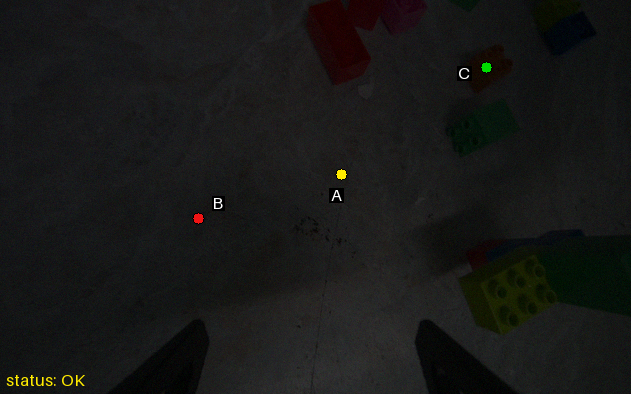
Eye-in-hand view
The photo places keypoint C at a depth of 231 millimetres.
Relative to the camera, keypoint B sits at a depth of 172 millimetres.
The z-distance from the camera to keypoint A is 198 millimetres.
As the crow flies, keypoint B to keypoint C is 313 millimetres.
